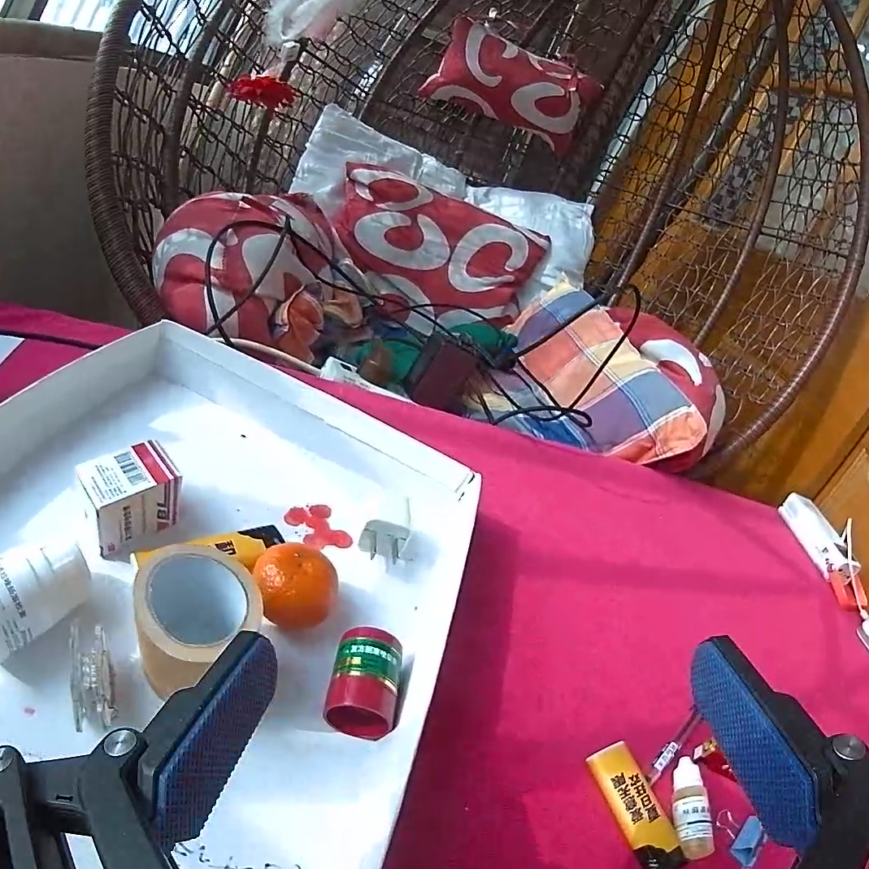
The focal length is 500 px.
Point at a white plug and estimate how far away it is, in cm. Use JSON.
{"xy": [391, 538], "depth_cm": 27.0}
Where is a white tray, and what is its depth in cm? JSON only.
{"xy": [343, 427], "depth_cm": 30.8}
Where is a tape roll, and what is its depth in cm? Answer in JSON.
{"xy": [197, 614], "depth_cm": 15.6}
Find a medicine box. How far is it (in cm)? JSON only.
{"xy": [131, 496], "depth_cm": 18.2}
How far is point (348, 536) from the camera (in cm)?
27.7
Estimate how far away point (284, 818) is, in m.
0.150
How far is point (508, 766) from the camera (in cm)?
21.4
